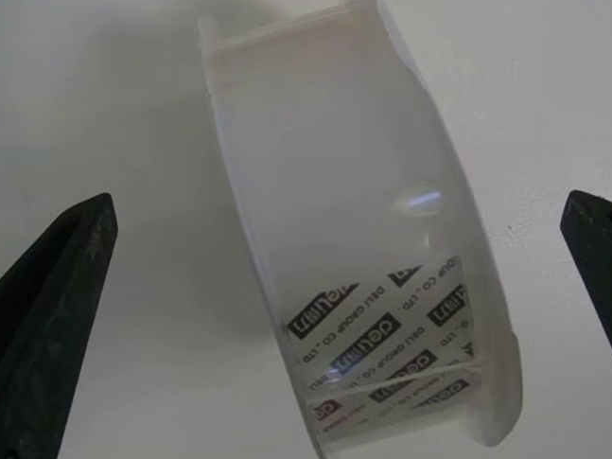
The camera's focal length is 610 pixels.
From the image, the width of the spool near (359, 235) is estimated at thirty-eight millimetres.
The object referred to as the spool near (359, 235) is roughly eighty millimetres long.
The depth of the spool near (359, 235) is ninety-nine millimetres.
